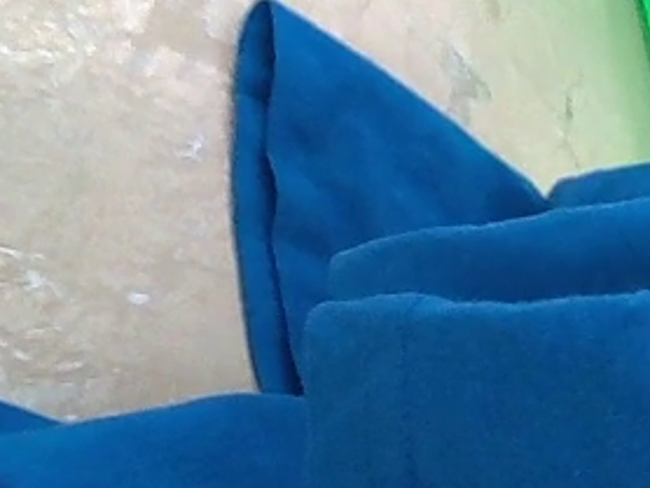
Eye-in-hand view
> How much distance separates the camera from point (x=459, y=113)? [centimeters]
36.8 cm.
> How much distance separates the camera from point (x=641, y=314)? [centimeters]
11.2 cm.
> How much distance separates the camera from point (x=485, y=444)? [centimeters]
11.8 cm.
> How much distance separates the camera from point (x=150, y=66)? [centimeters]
26.7 cm.
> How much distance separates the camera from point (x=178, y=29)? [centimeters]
27.9 cm.
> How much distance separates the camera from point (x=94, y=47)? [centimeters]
25.5 cm.
